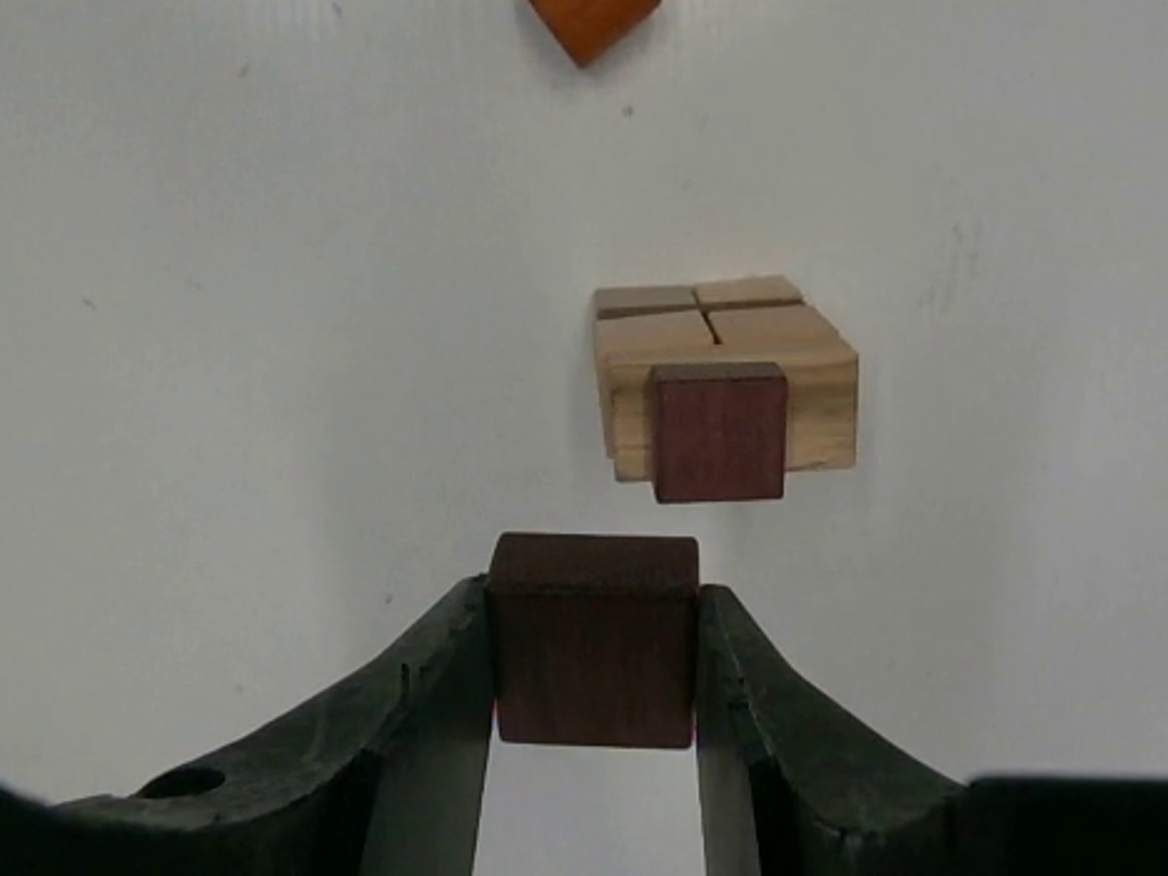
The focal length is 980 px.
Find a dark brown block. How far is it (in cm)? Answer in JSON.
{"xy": [592, 612], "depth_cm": 13.6}
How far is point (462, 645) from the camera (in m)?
0.119
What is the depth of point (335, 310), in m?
0.311
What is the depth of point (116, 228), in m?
0.298
